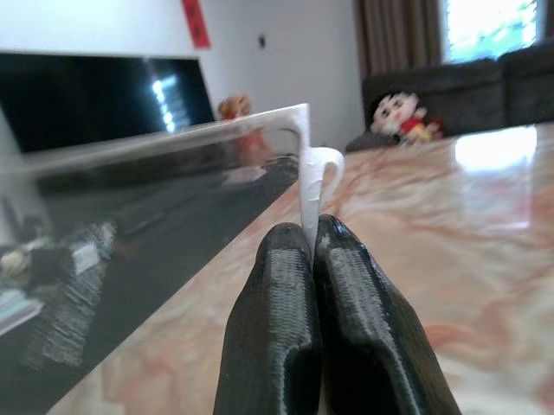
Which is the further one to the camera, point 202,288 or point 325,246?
point 202,288

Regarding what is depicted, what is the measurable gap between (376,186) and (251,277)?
1.731 ft

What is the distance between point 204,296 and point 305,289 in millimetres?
359

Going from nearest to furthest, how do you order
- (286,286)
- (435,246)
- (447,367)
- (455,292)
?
(286,286), (447,367), (455,292), (435,246)

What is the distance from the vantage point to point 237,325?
0.062 metres

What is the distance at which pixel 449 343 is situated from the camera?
0.228 meters

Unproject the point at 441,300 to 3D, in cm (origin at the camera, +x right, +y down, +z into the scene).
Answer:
(12.4, 7.2, 27.1)

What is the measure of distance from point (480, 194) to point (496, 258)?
16.8cm

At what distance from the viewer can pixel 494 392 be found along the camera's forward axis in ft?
0.621

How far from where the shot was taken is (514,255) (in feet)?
1.009

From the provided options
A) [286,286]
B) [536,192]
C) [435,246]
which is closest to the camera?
[286,286]

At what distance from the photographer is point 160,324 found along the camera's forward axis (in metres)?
0.361

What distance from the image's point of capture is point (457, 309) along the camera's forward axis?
0.841 ft

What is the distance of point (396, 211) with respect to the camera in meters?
0.456

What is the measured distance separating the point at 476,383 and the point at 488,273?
122 mm

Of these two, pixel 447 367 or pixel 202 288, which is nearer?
pixel 447 367

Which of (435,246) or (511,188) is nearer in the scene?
(435,246)

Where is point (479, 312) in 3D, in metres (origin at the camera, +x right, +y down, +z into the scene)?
(0.143, 0.075, 0.250)

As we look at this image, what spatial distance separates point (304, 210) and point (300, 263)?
0.025m

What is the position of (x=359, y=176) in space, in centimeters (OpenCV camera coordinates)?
(14.5, -5.7, 64.5)

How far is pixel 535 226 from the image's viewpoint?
346 millimetres

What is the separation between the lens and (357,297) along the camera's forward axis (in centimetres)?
6.1
